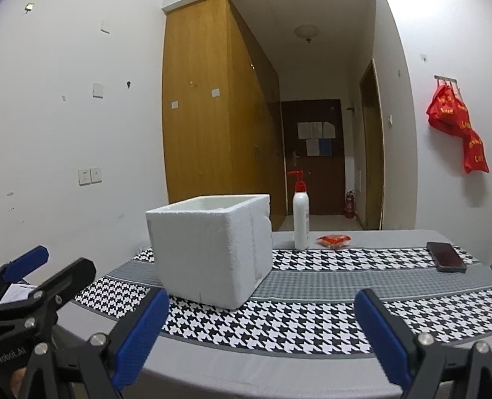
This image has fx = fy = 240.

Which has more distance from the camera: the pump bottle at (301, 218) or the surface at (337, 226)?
the surface at (337, 226)
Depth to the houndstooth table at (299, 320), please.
306 millimetres
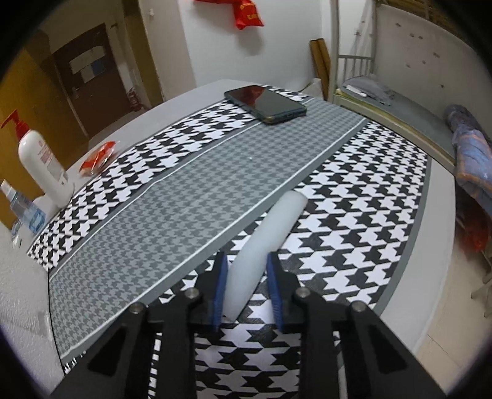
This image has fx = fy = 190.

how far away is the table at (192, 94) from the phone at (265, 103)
224 millimetres
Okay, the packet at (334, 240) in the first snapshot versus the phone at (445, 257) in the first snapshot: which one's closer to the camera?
the phone
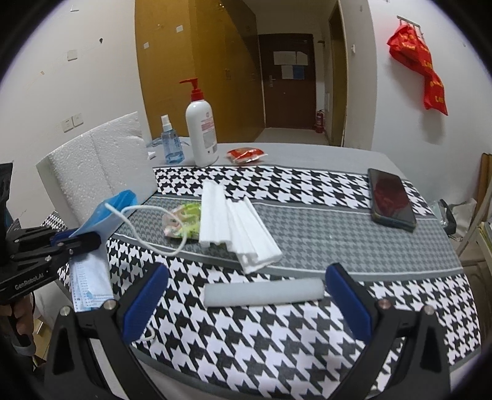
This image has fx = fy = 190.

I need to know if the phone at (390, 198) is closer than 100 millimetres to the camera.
no
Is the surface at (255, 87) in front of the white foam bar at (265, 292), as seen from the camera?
no
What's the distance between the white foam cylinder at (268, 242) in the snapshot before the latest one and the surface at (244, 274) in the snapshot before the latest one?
28 millimetres
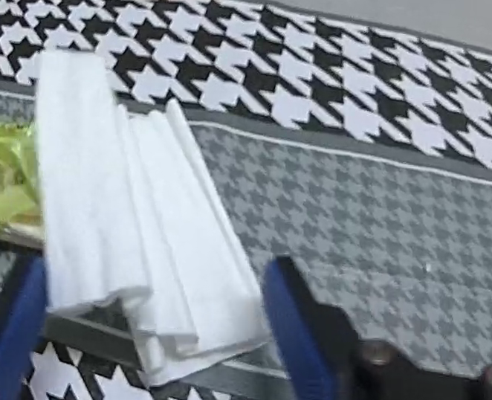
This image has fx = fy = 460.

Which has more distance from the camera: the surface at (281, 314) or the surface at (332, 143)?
the surface at (332, 143)
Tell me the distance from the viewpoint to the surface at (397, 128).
219 millimetres
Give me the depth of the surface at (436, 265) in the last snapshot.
170 millimetres
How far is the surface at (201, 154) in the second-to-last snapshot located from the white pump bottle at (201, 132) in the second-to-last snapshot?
47 millimetres
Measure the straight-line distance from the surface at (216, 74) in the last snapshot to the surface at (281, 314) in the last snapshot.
161 millimetres
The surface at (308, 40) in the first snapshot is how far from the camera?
2413 millimetres
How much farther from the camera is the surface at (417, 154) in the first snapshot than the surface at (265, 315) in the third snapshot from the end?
1080 millimetres
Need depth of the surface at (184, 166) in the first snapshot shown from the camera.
1799 millimetres
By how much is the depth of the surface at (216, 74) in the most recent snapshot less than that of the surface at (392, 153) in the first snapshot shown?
1477 millimetres
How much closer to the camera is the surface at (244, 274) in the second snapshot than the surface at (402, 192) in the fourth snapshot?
76 millimetres
